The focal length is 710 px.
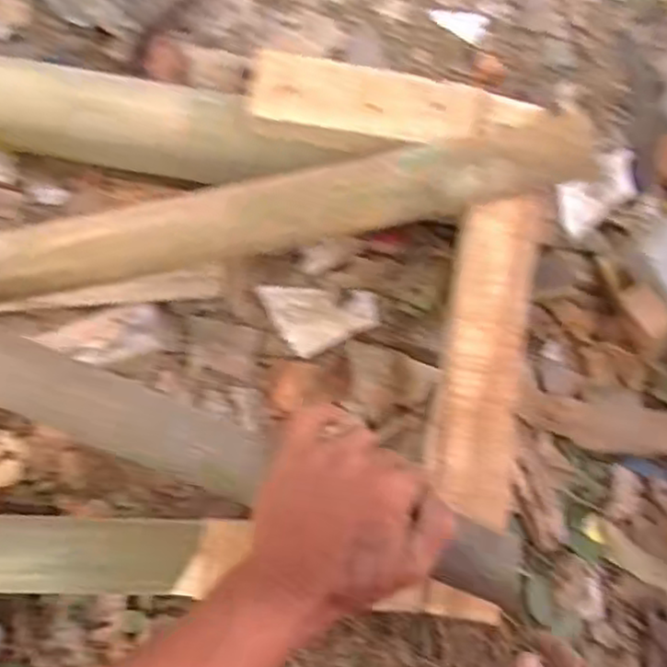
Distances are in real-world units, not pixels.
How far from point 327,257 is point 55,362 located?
32.1cm

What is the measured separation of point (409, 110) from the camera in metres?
0.581

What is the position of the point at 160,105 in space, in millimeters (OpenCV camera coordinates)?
(-142, -188, 637)

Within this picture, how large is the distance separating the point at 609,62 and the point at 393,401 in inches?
17.52

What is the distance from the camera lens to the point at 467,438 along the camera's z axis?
1.698ft

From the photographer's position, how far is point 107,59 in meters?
0.787

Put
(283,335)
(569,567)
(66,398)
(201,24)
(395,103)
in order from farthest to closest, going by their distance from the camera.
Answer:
(201,24) → (283,335) → (569,567) → (395,103) → (66,398)

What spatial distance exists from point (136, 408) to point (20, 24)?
21.55 inches

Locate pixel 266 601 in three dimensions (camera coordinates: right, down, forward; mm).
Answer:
(-37, 151, 395)

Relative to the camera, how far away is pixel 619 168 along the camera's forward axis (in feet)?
2.442

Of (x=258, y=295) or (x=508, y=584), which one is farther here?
(x=258, y=295)

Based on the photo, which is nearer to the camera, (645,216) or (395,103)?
(395,103)

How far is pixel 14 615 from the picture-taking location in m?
0.665

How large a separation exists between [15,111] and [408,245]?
369 millimetres

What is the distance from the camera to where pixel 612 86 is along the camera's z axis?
2.557ft

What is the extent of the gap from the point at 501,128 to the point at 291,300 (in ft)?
0.891

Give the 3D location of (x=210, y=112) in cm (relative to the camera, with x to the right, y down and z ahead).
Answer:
(-10.2, -18.5, 64.1)

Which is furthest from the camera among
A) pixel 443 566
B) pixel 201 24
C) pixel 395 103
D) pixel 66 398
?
pixel 201 24

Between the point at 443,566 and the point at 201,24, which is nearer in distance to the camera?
the point at 443,566

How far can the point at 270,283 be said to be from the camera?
2.448ft

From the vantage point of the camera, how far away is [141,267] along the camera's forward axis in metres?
0.581

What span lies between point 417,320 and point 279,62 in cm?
27.4

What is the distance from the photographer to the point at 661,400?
694mm
